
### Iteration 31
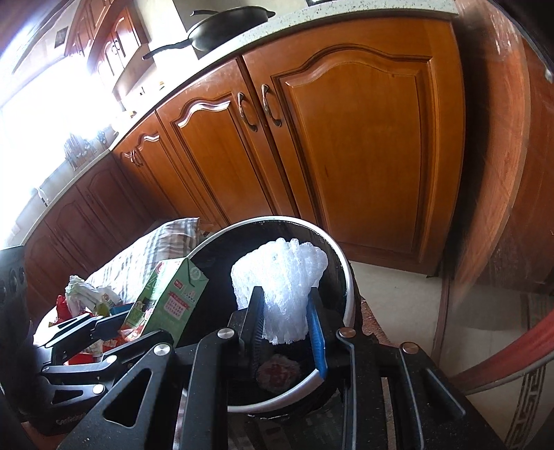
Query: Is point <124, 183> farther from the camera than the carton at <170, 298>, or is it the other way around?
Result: point <124, 183>
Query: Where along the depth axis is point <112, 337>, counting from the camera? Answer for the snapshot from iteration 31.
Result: 12.2 cm
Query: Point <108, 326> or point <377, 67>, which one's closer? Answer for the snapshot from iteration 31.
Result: point <108, 326>

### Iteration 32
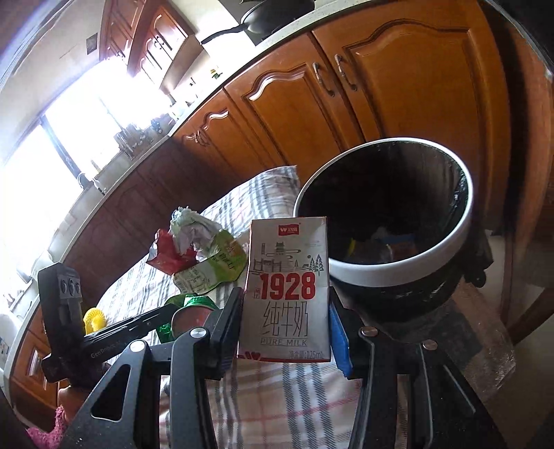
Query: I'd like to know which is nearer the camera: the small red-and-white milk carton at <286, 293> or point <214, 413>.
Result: the small red-and-white milk carton at <286, 293>
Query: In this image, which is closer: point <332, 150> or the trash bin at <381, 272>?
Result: the trash bin at <381, 272>
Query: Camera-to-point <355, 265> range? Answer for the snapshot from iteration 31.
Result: 70.6 cm

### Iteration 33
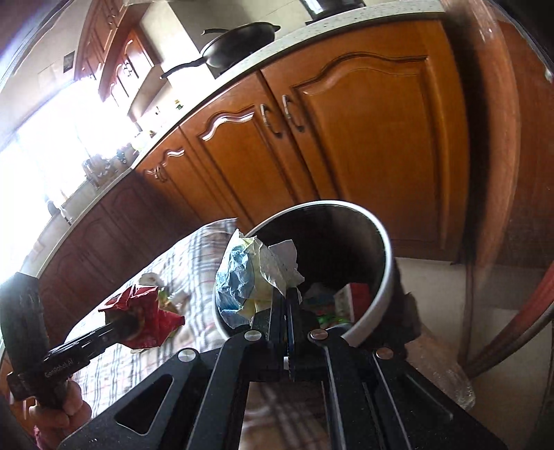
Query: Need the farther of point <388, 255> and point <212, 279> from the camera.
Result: point <212, 279>
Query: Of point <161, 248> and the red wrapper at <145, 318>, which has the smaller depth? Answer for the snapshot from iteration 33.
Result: the red wrapper at <145, 318>
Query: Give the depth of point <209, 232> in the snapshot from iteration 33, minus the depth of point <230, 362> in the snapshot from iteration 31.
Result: 34.0 cm

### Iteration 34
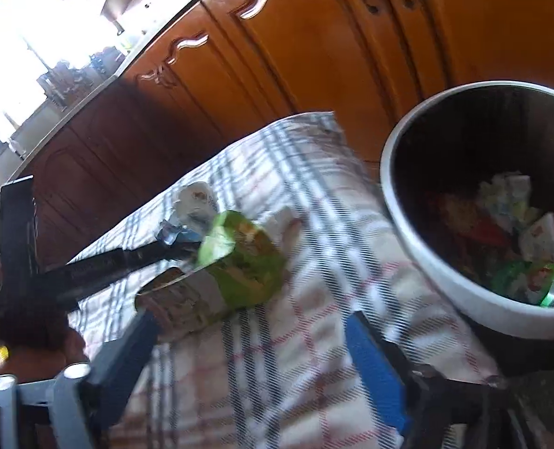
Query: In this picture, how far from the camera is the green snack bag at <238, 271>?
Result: 18.7 cm
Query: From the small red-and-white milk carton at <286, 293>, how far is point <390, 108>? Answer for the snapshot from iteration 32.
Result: 55.1 cm
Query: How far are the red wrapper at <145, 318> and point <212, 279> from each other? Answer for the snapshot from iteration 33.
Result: 13.8 cm
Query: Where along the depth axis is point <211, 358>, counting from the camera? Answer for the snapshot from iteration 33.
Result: 6.9 cm
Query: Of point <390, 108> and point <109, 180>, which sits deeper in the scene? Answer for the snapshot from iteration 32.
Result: point <109, 180>
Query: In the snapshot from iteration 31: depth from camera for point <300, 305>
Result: 11.6 cm
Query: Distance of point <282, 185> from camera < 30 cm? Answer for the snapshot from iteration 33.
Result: no
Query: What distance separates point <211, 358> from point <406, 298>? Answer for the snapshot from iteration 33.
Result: 19.2 cm
